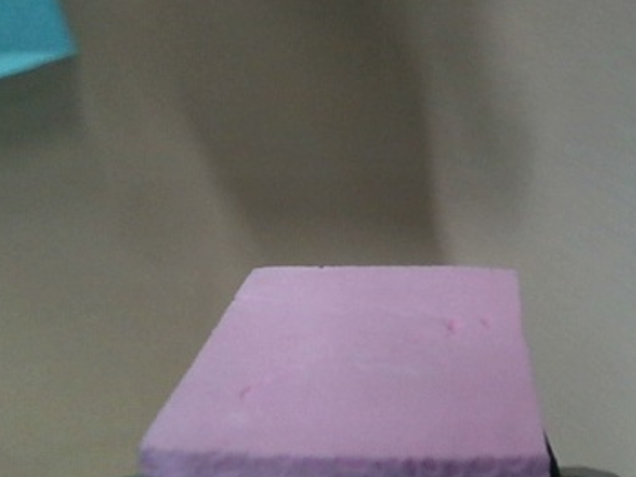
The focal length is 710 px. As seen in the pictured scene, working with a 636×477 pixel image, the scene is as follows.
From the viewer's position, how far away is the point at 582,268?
220mm

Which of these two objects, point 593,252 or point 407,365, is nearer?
point 407,365

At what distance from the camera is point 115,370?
287mm

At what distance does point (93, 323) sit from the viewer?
0.927 feet

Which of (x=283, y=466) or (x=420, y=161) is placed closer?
(x=283, y=466)

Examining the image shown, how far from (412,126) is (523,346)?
4.43 inches

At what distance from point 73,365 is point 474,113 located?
0.183 metres

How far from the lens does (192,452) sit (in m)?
0.108

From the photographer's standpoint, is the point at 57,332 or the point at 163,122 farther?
the point at 57,332

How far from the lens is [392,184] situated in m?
0.230

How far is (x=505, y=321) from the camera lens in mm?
132

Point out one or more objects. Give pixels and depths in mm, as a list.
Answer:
- held cube (354, 432): 107 mm

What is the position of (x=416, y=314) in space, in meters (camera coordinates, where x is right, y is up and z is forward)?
(0.019, -0.015, 0.137)

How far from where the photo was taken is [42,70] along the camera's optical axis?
0.252 metres

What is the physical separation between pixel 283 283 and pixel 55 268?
15.2 centimetres

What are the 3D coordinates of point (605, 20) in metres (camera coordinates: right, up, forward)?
(0.084, 0.064, 0.194)

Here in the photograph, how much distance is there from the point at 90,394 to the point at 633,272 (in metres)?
0.208

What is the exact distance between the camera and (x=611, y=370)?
0.229 m
